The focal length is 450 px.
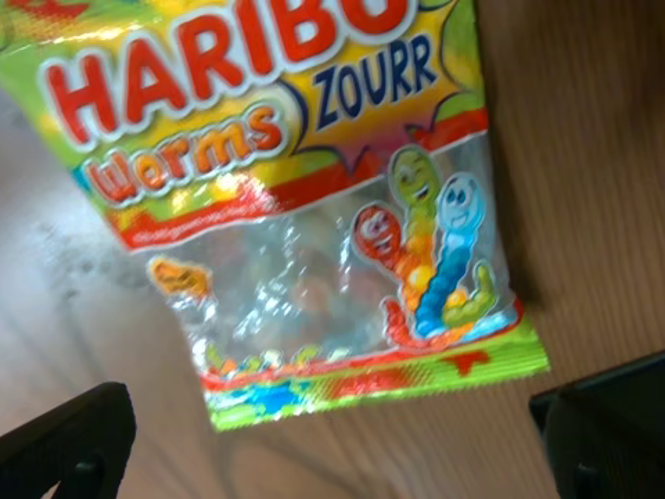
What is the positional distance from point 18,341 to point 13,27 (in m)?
0.130

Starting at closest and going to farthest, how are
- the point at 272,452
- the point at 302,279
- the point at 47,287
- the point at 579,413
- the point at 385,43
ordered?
the point at 579,413 → the point at 385,43 → the point at 302,279 → the point at 47,287 → the point at 272,452

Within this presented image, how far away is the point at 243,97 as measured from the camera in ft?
0.409

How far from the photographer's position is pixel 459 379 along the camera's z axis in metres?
0.177

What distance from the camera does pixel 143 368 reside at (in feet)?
0.662

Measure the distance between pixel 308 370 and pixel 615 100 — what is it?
14.5 centimetres

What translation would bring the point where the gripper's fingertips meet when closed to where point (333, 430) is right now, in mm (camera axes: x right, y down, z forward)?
(0, 58, 132)

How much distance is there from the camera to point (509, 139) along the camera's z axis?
6.13 inches

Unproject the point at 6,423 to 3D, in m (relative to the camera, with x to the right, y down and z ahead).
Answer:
(-0.158, 0.084, 0.217)

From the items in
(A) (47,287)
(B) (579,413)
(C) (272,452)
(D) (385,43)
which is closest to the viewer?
(B) (579,413)

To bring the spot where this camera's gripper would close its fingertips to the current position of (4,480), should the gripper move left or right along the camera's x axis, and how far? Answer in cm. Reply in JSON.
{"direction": "left", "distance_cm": 4.6}

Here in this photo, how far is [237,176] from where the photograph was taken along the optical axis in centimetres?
12.9

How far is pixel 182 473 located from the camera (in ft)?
0.787

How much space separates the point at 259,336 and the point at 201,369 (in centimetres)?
3.8

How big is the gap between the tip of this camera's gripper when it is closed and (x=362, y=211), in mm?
61

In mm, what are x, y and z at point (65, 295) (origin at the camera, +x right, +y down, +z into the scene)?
(-107, 19, 181)

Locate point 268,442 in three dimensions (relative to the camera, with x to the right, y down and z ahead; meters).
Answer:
(-0.033, 0.099, 0.230)

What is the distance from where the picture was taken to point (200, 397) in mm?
212

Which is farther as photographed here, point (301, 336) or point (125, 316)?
point (125, 316)

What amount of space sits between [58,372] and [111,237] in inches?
3.09

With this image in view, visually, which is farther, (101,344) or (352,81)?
(101,344)

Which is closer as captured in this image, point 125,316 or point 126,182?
point 126,182

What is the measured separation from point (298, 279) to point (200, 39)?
0.076 metres

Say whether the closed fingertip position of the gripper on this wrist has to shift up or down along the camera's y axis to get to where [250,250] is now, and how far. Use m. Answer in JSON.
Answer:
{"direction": "up", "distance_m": 0.034}

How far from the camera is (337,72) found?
0.401 feet

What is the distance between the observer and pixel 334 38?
0.395ft

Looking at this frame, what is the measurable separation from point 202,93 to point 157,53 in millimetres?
17
